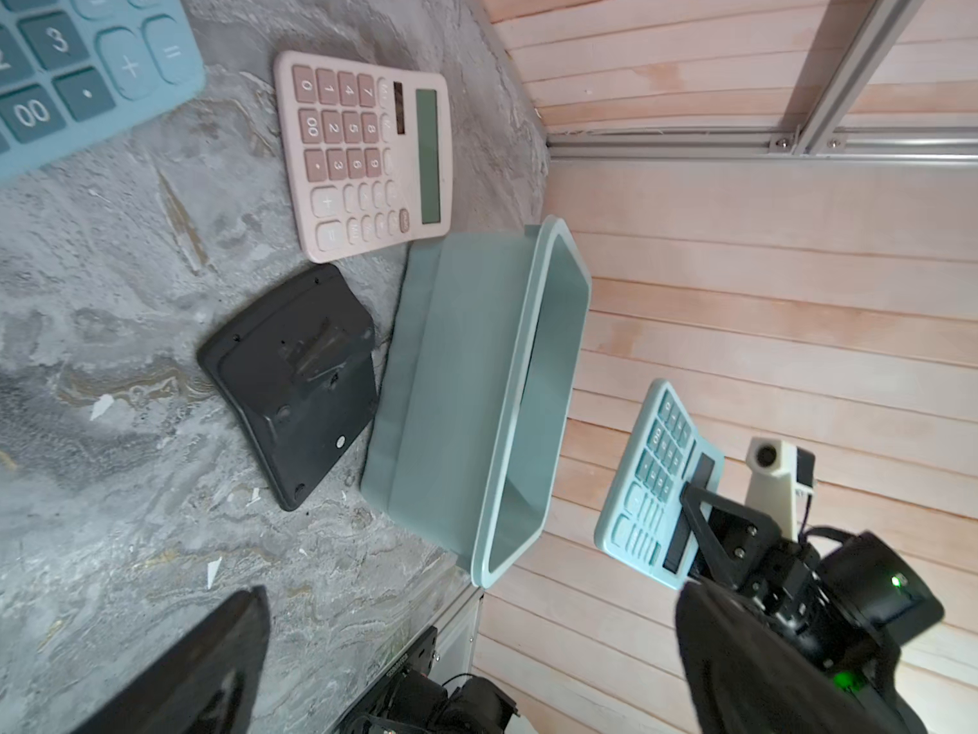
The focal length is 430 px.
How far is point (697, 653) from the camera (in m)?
0.09
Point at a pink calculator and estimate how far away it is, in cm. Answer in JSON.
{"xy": [365, 118], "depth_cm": 30.2}
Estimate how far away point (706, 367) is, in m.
0.69
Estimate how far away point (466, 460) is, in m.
0.35
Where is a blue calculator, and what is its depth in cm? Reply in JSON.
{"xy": [670, 458], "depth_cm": 33.6}
